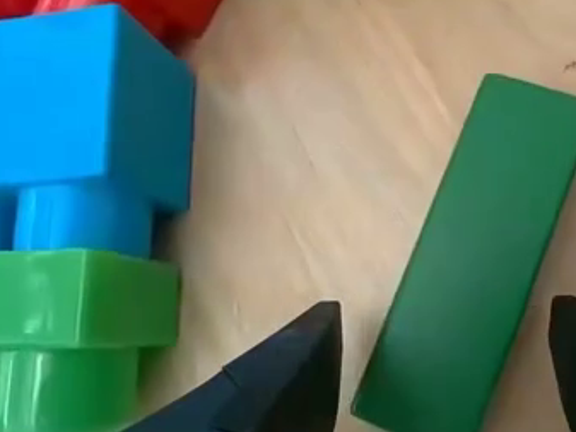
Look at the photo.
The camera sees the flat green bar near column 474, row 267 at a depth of 10.2 cm.
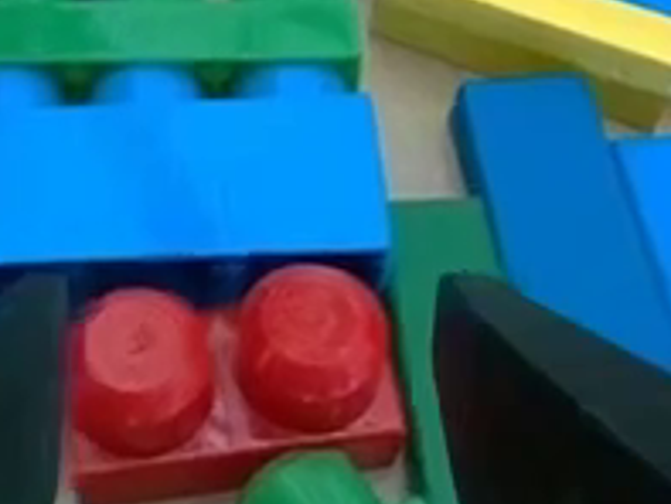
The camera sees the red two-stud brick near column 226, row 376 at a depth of 21.1 cm.
